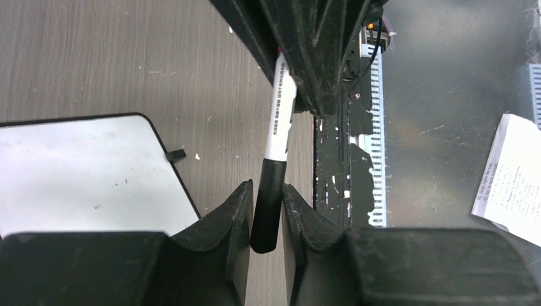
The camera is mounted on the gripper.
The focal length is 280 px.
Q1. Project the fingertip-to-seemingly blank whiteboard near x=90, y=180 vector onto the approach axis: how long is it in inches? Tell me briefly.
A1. Approximately 3.5 inches.

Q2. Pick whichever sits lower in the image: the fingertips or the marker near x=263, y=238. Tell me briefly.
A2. In the image, the marker near x=263, y=238 appears lower than the fingertips.

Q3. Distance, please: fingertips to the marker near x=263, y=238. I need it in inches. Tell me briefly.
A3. Estimated at 1.3 inches.

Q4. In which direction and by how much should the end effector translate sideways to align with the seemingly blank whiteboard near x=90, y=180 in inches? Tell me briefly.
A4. Approximately 7.7 inches to the left.

